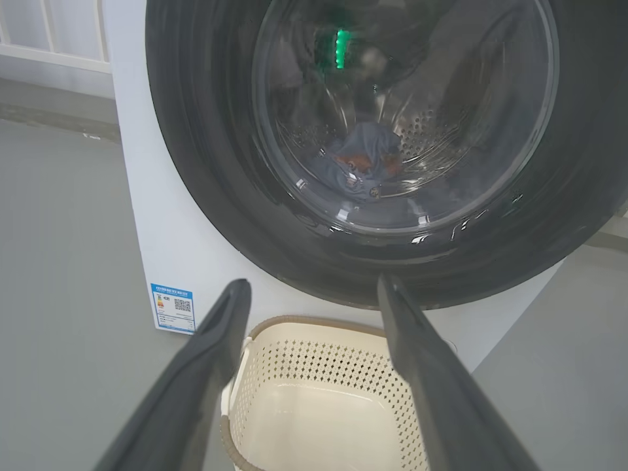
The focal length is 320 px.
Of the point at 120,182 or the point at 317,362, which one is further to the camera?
the point at 120,182

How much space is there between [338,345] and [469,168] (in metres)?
0.33

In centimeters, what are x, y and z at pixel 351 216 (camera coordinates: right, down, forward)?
(4.9, -2.4, 40.3)

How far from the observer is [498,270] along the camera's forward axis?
0.36 metres

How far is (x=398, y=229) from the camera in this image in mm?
402

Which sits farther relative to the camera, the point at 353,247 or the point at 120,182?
the point at 120,182

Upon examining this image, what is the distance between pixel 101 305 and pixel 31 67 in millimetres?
1028

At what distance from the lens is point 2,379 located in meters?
0.47

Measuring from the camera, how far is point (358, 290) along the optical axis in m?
0.39

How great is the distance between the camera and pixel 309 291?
0.41 m

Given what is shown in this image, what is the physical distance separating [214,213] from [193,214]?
0.06 meters

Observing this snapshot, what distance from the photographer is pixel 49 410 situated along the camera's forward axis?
45.1cm

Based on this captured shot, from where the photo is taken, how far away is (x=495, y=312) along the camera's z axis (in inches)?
18.45

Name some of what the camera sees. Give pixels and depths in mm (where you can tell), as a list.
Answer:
- door (199, 131): 324 mm
- basket (324, 366): 536 mm
- clothes (364, 163)

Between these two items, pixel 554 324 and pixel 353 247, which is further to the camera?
pixel 554 324

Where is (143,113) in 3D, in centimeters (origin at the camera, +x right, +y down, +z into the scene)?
(-19.0, -13.6, 35.5)

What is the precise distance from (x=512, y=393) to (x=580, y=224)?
1.352ft

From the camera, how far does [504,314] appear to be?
47.2cm
